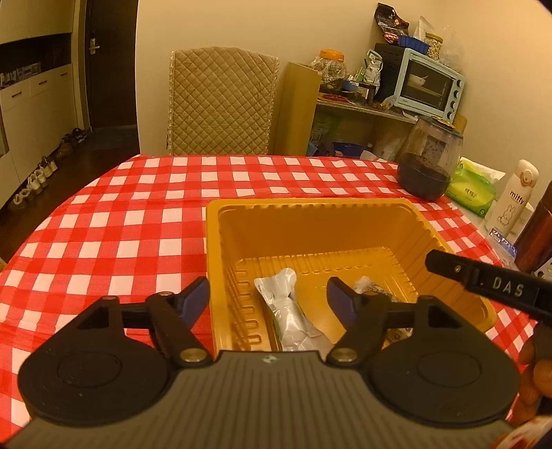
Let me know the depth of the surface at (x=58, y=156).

around 177.0 cm

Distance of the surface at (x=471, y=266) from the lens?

around 12.1 cm

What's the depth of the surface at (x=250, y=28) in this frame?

around 94.2 cm

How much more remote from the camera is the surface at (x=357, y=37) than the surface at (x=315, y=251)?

around 70.9 cm

